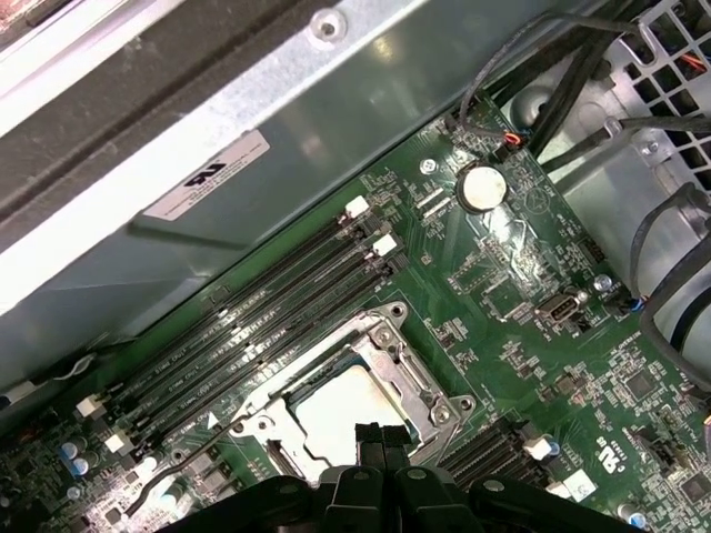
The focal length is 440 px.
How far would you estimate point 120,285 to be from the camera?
0.132 m

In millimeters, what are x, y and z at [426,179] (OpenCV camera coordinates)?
(33, -44, 208)

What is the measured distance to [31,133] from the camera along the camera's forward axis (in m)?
0.057

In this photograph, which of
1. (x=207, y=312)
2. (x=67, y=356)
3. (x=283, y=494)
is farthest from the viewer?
(x=207, y=312)

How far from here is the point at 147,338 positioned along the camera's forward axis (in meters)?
0.207

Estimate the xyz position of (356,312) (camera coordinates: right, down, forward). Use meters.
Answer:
(0.000, 0.019, 0.207)

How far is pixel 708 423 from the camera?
0.199 metres

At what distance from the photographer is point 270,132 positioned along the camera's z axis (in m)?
0.098

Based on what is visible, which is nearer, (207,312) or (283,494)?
(283,494)

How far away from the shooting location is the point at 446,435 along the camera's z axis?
0.208m

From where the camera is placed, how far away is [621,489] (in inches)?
8.36

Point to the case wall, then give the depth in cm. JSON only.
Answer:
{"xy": [367, 100], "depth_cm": 12.4}

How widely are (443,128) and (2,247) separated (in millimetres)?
185

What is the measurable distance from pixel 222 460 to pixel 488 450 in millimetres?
127

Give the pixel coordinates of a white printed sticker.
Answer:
(206, 173)

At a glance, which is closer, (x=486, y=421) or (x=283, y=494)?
(x=283, y=494)

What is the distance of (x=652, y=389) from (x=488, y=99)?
0.161 m

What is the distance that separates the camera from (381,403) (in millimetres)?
202

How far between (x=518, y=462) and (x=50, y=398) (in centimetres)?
22.3
